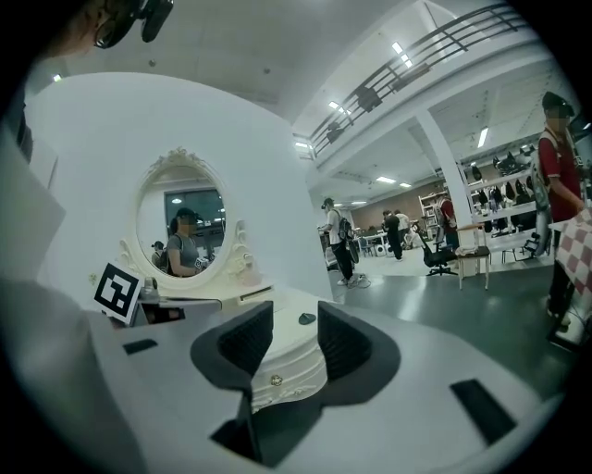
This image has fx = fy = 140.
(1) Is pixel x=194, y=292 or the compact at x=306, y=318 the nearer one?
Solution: The compact at x=306, y=318.
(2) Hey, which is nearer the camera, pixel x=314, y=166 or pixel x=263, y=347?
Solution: Pixel x=263, y=347.
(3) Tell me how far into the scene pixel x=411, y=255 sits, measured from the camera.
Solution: 122.5 inches.
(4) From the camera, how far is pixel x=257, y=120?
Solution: 33.5 inches.
